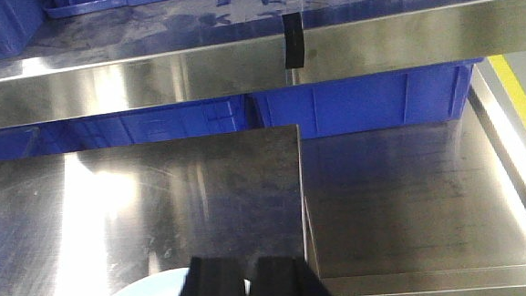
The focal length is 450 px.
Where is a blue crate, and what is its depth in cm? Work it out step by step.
Pixel: (422, 95)
Edges: (258, 118), (468, 88)
Size in pixels = sqrt((468 - 258)^2 + (118 - 88)^2) = 212 px
True size: about 45.7 cm
Distance from the camera = focal length * true size / size in pixels = 450 * 45.7 / 212 = 97.0 cm
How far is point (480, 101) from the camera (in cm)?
105.9
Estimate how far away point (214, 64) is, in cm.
44.7
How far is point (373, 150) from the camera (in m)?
1.03
